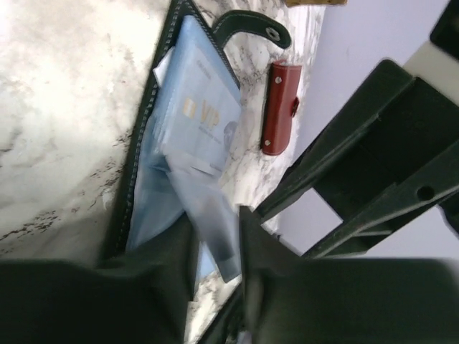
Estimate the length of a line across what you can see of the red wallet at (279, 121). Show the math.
True size ≈ 10.3 cm
Opposite edges: (275, 155), (287, 65)
Size in pixels = √((287 - 275)² + (155 - 65)²) = 91 px
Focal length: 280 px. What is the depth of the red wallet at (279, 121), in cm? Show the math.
Distance from the camera = focal length × true size / size in pixels = 280 × 10.3 / 91 = 31.7 cm
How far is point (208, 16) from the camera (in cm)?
16.0
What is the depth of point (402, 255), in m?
0.672
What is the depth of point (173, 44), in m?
0.129
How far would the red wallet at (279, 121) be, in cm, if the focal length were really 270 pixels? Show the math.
Distance from the camera = focal length × true size / size in pixels = 270 × 10.3 / 91 = 30.6 cm
